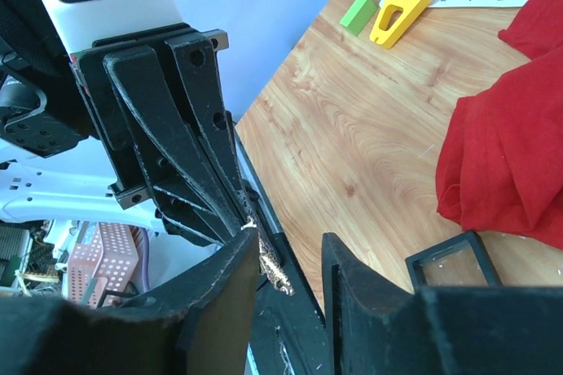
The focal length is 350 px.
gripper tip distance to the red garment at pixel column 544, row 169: 8.9 in
